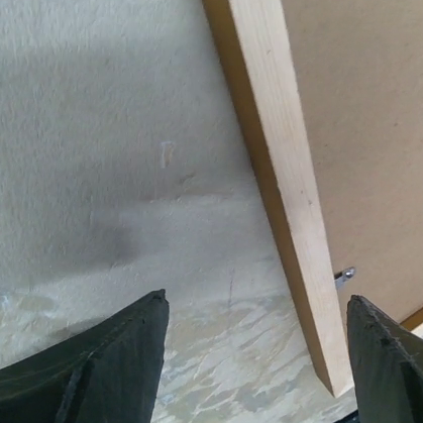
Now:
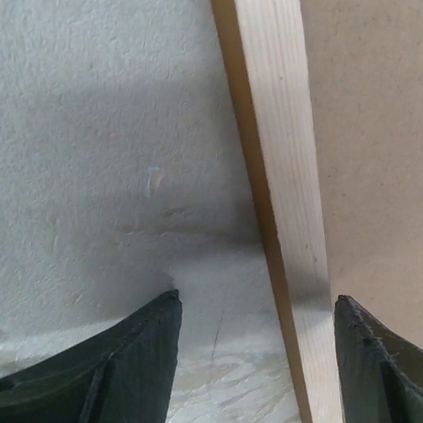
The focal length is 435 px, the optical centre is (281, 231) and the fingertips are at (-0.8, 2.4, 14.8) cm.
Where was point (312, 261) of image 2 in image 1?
[307, 204]
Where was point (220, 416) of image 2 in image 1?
[241, 358]
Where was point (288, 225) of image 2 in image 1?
[286, 176]
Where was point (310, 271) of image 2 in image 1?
[306, 212]
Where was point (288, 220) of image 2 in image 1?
[285, 171]
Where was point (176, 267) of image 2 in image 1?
[191, 227]
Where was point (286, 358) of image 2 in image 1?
[291, 299]
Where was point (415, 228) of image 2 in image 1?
[387, 169]
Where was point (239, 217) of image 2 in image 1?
[240, 176]
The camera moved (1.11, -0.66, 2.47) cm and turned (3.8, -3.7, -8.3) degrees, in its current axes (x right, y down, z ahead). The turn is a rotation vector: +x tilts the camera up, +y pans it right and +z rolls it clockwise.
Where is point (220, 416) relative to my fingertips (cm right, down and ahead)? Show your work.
Same point in image 1: (241, 358)
Lens distortion: small
Corrected for the turn = (241, 358) rotated by (-3.8, 3.7, 8.3) degrees = (248, 384)
Parallax in y = 384 − 416 = -32 px
Pixels from centre = 384 − 231 = 153 px
Depth = (focal length × move down − pixels from centre × move ahead) ÷ parallax = (435 × (-0.66) − 153 × 2.47) ÷ (-32) = (-287.1 − 377.91) ÷ (-32) = -665.01 ÷ (-32) = 20.8 cm
Right of the camera = (x − centre x) × depth ÷ focal length = (220 − 281) × 20.8 ÷ 435 = -2.9 cm
Down from the camera = (y − centre y) × depth ÷ focal length = (416 − 231) × 20.8 ÷ 435 = 8.8 cm
Offset = (right, down, depth) − fingertips = (-2.9, 8.8, 20.8) − (-0.8, 2.4, 14.8) = (-2.1, 6.4, 6.0) cm
Would closing now pinch that exact spot? no
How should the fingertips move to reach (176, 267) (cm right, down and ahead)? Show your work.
Same point in image 1: (191, 227)
Lens distortion: small
Corrected for the turn = (191, 227) rotated by (-3.8, 3.7, 8.3) degrees = (219, 245)
Parallax in x = 219 − 176 = 43 px
Pixels from centre = 219 − 281 = -62 px
Depth = (focal length × move right − pixels from centre × move ahead) ÷ parallax = (435 × 1.11 − (-62) × 2.47) ÷ 43 = (482.85 − (-153.14)) ÷ 43 = 635.99 ÷ 43 = 14.8 cm
Right of the camera = (x − centre x) × depth ÷ focal length = (176 − 281) × 14.8 ÷ 435 = -3.6 cm
Down from the camera = (y − centre y) × depth ÷ focal length = (267 − 231) × 14.8 ÷ 435 = 1.2 cm
Offset = (right, down, depth) − fingertips = (-3.6, 1.2, 14.8) − (-0.8, 2.4, 14.8) = (-2.8, -1.2, 0.0) cm
Would closing now pinch that exact spot? maybe
